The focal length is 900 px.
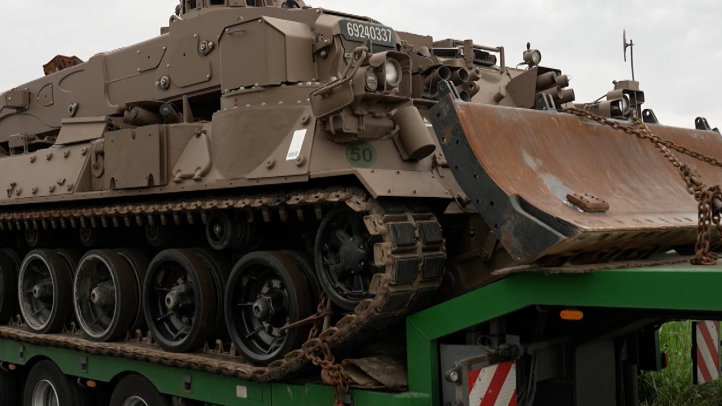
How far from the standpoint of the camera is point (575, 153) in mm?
6184

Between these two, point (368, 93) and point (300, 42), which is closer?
point (368, 93)

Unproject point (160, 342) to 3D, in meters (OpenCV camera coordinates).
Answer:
(-1.68, 1.17, 7.54)

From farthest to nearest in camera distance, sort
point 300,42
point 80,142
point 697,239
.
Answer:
point 80,142 → point 300,42 → point 697,239

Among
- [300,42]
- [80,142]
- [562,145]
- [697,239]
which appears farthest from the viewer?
[80,142]

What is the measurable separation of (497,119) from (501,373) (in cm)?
159

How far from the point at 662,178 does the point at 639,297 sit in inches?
82.8

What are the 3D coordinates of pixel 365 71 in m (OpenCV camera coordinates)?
(0.03, -0.86, 5.91)

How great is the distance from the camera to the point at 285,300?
6.54 metres

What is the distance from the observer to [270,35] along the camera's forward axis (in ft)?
23.6

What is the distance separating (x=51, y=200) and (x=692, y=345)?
596 cm

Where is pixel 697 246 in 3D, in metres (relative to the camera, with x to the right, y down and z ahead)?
(1.87, 0.24, 5.06)

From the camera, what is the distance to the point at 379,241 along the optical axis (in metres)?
5.78

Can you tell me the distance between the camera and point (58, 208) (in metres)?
8.84

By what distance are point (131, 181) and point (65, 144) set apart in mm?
1913

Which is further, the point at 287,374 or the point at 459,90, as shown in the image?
the point at 459,90

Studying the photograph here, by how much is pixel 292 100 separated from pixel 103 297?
2.82 m

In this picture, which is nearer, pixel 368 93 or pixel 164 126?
pixel 368 93

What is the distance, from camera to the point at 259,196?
21.6ft

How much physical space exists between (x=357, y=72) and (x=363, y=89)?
0.12 metres

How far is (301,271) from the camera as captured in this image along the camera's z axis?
6500mm

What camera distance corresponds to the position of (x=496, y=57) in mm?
9914

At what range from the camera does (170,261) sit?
751 centimetres
